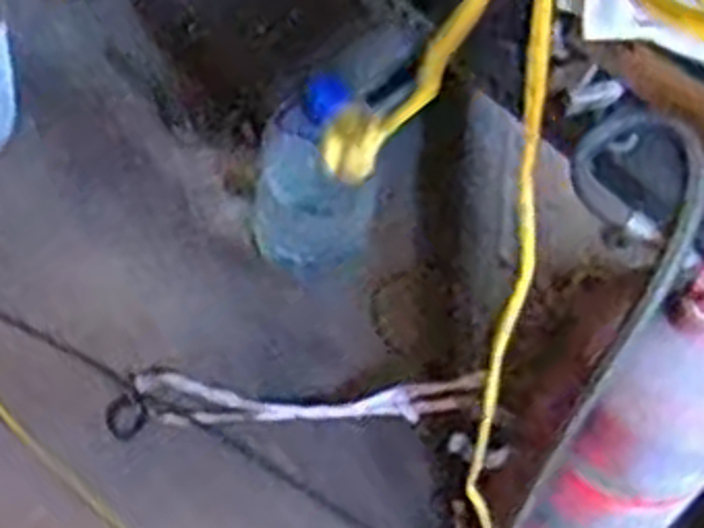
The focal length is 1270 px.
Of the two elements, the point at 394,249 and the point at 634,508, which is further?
the point at 394,249

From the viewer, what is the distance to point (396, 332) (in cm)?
166.9

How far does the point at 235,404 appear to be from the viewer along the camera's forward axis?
1546 mm

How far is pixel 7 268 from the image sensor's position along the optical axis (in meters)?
1.70

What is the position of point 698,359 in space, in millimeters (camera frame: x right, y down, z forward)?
(273, 76, 1011)

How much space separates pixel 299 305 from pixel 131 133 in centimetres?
33.5

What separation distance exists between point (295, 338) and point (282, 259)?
0.12 metres

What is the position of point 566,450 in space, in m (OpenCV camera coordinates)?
(0.187, 0.164, 1.114)

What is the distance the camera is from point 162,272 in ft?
5.65

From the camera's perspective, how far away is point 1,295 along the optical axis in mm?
1694

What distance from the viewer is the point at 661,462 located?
1.06 m

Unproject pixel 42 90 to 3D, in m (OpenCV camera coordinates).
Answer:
(-0.422, -0.236, 1.719)

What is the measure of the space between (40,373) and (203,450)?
0.763 ft

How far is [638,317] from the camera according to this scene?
1.01m

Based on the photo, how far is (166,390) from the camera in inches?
61.58

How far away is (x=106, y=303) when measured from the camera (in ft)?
5.66

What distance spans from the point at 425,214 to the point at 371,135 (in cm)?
89.9

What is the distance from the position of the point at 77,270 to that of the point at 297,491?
0.45m

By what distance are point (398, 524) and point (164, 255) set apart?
49.7 centimetres
